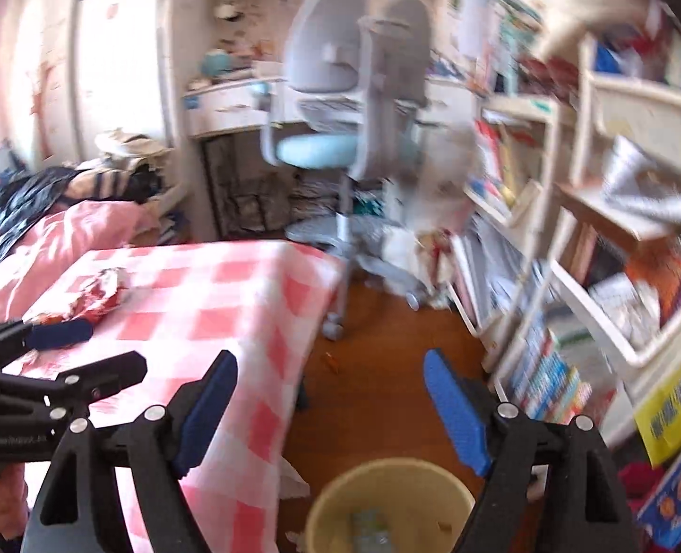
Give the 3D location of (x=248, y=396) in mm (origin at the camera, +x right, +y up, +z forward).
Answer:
(-83, -110, 241)

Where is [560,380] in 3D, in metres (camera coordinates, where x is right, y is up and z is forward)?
(0.445, -0.206, 0.432)

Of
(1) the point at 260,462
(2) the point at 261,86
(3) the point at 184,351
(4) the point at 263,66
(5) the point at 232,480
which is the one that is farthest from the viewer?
(4) the point at 263,66

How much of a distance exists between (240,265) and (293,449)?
17.33 inches

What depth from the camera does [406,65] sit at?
500mm

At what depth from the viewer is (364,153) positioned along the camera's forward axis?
22.97 inches

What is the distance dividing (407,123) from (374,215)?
0.711m

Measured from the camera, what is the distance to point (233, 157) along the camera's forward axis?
5.110ft

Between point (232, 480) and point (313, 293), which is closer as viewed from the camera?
point (232, 480)

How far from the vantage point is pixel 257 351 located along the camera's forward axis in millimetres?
281

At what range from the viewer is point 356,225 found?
0.983 meters

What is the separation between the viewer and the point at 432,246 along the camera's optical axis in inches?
33.54

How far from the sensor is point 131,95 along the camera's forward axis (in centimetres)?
83.6

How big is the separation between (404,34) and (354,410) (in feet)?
2.853

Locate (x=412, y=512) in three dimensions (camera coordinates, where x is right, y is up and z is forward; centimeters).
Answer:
(13.0, -40.9, 37.2)

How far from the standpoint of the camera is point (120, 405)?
204 millimetres

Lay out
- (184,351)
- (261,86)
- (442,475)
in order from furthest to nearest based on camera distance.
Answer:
1. (261,86)
2. (442,475)
3. (184,351)

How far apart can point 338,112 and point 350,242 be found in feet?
1.437

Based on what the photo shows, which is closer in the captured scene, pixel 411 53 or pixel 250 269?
pixel 250 269

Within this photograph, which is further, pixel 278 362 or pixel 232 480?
pixel 278 362

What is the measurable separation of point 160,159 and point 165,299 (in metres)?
0.901

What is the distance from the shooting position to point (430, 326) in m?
0.902

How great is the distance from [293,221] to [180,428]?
4.814ft
